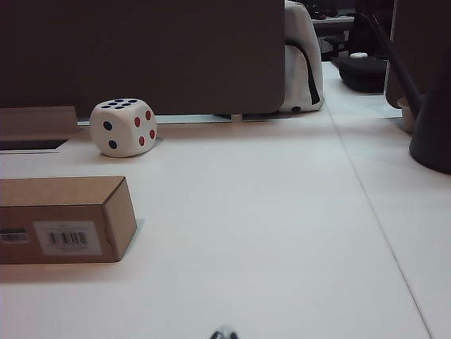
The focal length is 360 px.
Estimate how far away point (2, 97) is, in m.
0.761
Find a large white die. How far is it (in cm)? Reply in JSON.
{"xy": [123, 123], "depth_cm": 58.8}
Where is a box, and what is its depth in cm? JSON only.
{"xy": [54, 219], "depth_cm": 35.1}
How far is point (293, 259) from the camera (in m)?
0.367
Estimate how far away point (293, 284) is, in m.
0.335
